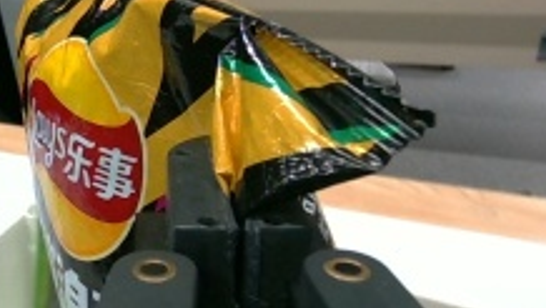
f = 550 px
how far is point (356, 211) from the bag at (141, 83) in real life
I need it in centimeters. Answer in JSON.

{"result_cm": 37.4}

Between point (474, 28) and point (274, 264), how far is it (centimeters)? Answer in JSON.

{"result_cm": 137.4}

depth of point (274, 216)
I need it in centimeters. Answer in JSON.

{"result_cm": 8.5}

